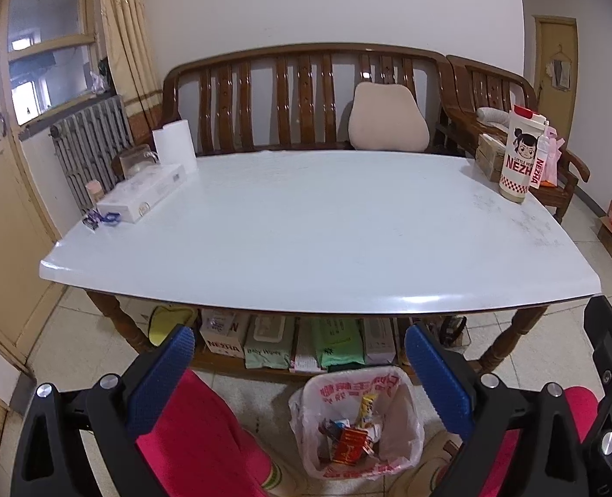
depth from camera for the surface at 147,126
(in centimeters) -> 117.1
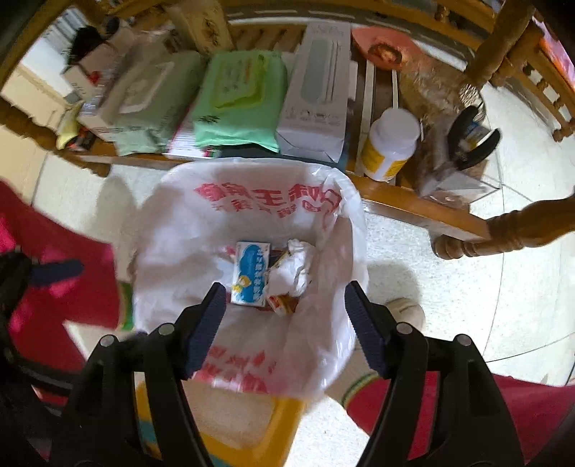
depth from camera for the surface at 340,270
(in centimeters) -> 19.2
